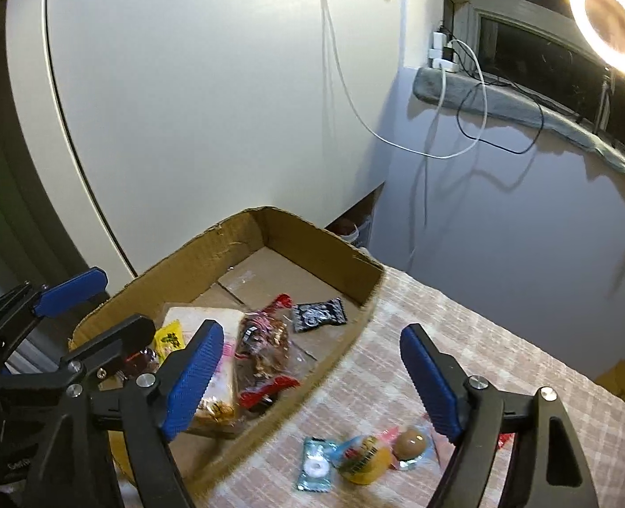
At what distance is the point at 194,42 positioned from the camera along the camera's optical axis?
195mm

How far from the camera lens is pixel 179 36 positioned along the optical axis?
17.9cm

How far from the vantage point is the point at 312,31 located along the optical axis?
29.1 centimetres

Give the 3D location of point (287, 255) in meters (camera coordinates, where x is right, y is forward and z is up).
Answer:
(-0.030, 0.320, -0.001)

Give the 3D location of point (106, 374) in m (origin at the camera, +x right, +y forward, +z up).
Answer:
(-0.089, 0.085, -0.053)

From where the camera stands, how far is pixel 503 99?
38.4 cm

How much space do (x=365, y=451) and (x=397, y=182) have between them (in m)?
0.66

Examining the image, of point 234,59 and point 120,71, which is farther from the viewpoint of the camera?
point 234,59

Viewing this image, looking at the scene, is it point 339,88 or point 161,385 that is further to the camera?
point 339,88

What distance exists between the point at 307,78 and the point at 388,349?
1.204 ft

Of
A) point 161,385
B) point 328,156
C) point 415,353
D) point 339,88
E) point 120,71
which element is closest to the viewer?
point 161,385

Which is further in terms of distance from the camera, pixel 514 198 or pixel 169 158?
pixel 514 198

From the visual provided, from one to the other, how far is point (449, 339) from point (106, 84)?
409 millimetres

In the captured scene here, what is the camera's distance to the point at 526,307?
57.4 centimetres

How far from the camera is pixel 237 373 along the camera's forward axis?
189 mm

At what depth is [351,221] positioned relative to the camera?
762mm

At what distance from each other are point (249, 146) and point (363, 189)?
37.4 centimetres

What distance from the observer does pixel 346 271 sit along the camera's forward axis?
264mm

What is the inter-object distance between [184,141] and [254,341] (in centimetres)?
21.9

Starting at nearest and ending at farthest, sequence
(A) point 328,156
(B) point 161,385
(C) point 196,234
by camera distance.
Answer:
(B) point 161,385
(C) point 196,234
(A) point 328,156

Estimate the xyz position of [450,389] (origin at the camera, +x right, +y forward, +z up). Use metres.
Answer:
(0.042, 0.069, -0.042)

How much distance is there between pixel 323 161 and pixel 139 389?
45.8 centimetres

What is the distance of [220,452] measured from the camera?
16.5cm
